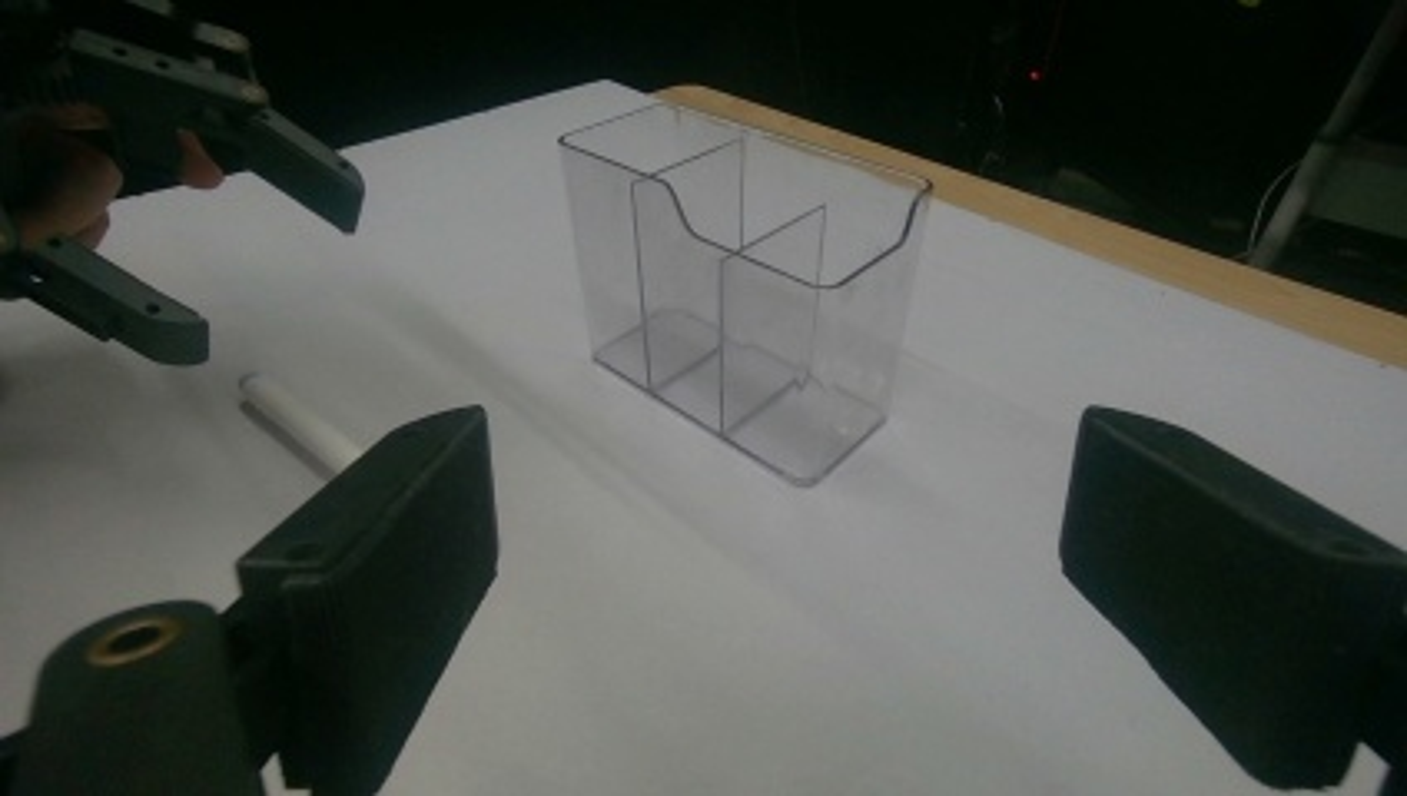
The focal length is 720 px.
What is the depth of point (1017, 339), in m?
0.339
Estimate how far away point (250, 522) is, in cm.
25.5
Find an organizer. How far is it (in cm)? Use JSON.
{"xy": [721, 296], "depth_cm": 24.3}
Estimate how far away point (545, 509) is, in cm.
26.1
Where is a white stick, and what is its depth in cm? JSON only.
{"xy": [270, 406], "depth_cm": 29.0}
